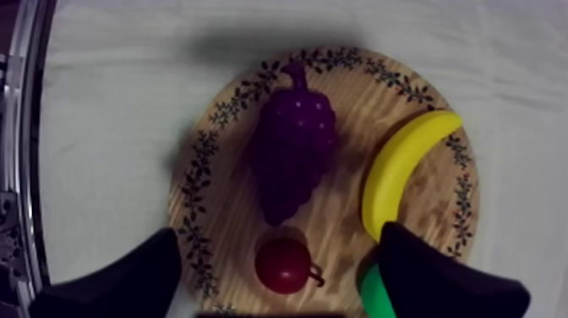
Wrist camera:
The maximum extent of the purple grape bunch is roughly 5in.
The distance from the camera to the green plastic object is 11in.
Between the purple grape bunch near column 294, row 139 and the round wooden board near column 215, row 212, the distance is 4in.
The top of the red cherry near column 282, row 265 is 2in above the table.
